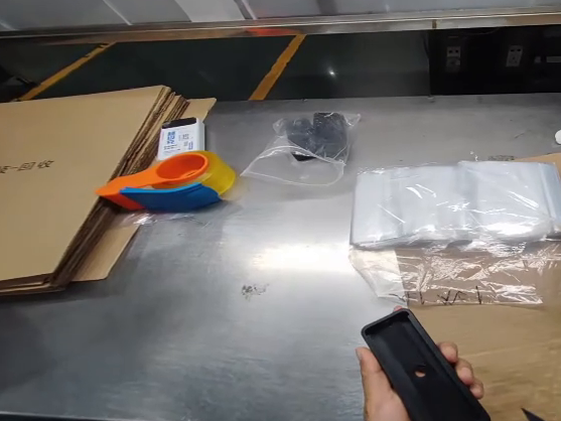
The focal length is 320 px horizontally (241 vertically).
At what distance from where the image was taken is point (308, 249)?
1.584 feet

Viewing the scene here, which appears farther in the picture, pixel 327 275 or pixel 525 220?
pixel 327 275

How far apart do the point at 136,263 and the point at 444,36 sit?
2.796 ft

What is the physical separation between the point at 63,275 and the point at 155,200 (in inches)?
6.54

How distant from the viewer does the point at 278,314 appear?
438 mm

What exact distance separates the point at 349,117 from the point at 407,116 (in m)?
0.11

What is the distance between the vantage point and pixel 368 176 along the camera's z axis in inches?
19.57

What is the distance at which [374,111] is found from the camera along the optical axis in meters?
0.61

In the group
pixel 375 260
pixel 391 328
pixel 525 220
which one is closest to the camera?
pixel 391 328

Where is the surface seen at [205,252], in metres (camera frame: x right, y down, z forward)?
(-0.096, 0.080, 0.554)

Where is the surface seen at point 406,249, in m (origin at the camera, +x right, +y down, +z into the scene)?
(0.161, 0.072, 0.406)

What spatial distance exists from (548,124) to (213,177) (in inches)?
23.22

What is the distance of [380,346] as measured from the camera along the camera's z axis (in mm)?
264

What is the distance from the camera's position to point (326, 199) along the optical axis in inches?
20.81

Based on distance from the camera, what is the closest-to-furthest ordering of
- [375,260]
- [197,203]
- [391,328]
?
1. [391,328]
2. [375,260]
3. [197,203]

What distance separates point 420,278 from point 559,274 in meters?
0.18

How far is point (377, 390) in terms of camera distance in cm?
23.0

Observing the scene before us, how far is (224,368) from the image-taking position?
0.43m

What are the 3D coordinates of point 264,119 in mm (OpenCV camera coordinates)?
(-26, -248, 726)

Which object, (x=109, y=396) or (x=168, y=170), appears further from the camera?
(x=168, y=170)

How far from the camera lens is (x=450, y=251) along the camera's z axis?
1.227 ft

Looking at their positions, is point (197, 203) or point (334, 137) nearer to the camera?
point (334, 137)

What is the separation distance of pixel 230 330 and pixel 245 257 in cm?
12.4
